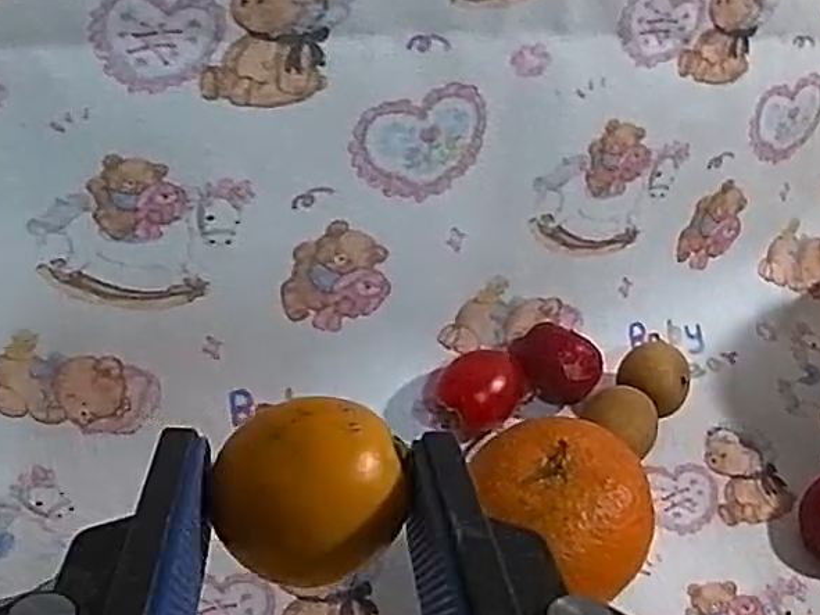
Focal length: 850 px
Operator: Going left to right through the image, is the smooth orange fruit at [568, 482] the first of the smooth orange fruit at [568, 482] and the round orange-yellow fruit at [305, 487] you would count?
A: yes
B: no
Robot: B
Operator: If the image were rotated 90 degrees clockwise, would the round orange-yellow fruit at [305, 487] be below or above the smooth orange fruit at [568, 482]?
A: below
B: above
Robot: B
